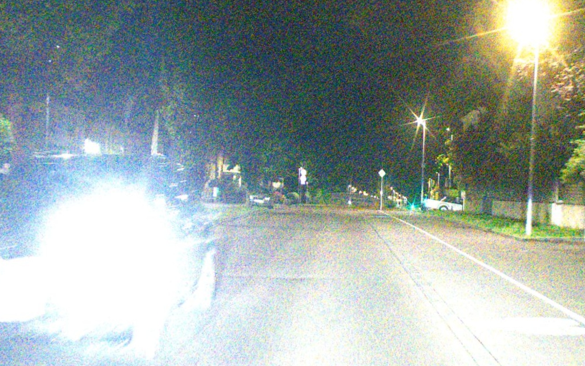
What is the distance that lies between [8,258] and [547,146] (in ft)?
89.8

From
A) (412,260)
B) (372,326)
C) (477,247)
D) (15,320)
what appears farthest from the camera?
(477,247)

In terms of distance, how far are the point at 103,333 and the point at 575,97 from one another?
76.6 ft

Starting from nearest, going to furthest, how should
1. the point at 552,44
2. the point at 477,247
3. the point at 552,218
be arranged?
the point at 477,247 → the point at 552,44 → the point at 552,218

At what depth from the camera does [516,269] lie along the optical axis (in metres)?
16.6

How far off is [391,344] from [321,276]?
21.7 ft

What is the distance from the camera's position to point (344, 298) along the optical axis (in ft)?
41.3

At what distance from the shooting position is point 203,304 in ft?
36.2

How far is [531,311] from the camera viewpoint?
1089cm

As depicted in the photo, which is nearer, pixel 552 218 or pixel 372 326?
pixel 372 326

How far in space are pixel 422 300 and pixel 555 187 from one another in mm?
22176

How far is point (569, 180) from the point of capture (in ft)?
90.4

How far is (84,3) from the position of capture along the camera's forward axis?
622 inches

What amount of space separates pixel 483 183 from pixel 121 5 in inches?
1408

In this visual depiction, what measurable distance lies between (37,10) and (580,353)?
9.57 m

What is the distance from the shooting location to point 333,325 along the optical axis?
10172 millimetres

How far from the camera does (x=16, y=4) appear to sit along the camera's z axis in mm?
13781

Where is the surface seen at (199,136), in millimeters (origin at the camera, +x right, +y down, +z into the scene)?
(-3318, -1574, 33518)

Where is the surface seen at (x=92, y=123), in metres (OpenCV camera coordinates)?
(-14.66, -4.19, 69.52)

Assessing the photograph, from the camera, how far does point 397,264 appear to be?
18053 millimetres

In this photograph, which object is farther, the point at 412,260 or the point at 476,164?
the point at 476,164

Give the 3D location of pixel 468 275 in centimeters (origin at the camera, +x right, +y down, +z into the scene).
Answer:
(298, 149, 1544)

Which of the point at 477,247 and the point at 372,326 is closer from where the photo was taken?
the point at 372,326
